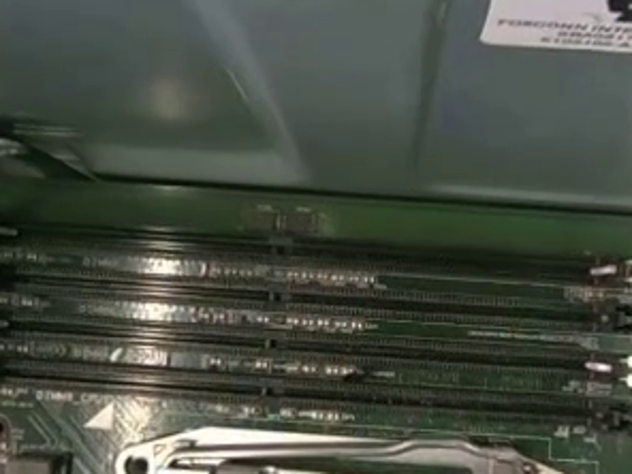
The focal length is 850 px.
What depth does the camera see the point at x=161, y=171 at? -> approx. 191 mm
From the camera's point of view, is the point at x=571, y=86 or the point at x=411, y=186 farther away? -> the point at x=411, y=186
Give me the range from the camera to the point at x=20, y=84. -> approx. 138 mm
